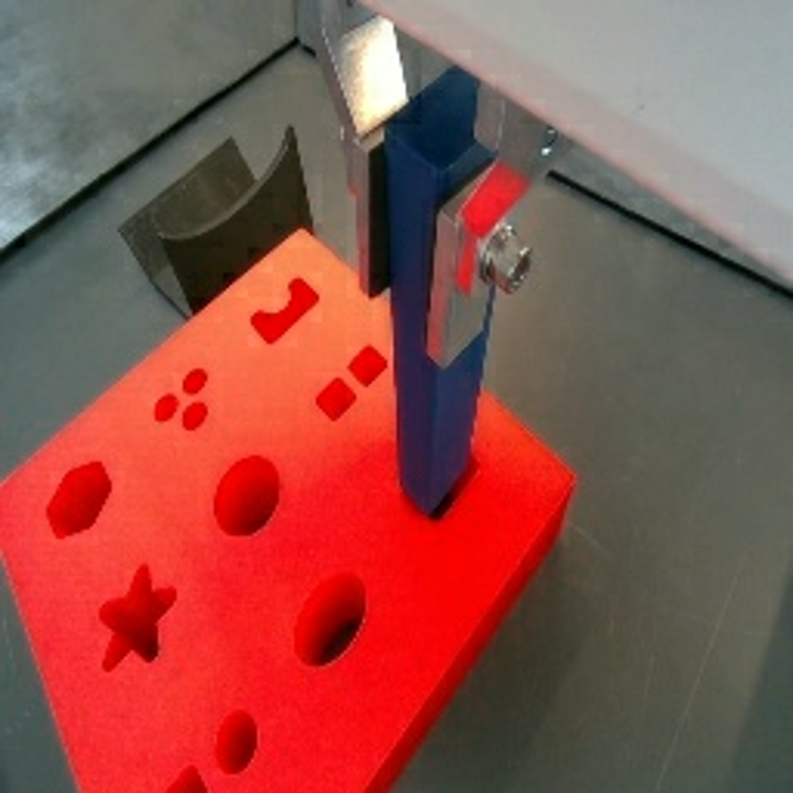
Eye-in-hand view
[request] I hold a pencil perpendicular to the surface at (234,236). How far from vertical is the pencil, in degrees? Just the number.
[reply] 87
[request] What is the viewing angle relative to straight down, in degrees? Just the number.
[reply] 38
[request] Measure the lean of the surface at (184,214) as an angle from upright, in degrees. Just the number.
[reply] 37
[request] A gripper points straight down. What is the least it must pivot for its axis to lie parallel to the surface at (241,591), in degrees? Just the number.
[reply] 89
